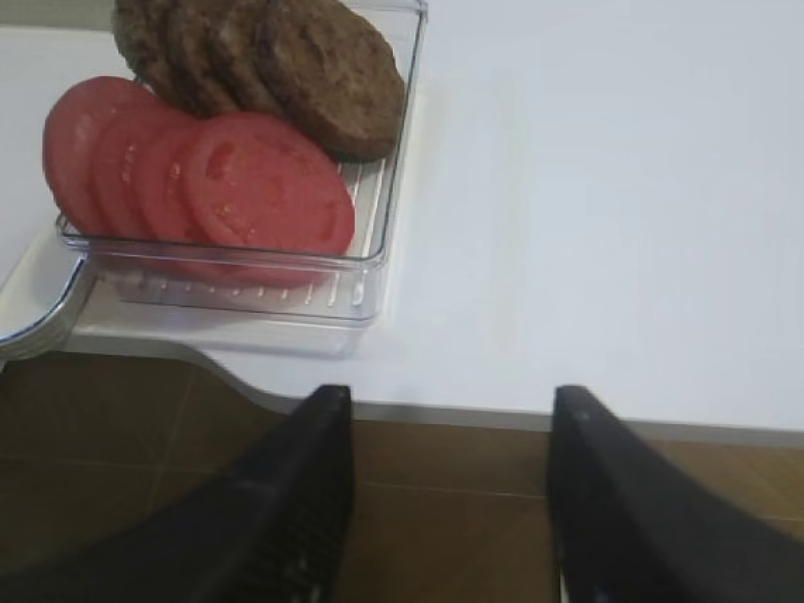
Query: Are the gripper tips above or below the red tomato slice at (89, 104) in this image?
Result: below
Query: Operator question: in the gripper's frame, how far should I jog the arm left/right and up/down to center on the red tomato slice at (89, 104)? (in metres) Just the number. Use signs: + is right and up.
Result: [-0.151, 0.035]
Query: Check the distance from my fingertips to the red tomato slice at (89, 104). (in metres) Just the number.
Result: 0.250
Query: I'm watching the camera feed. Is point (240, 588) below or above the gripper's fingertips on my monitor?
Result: below
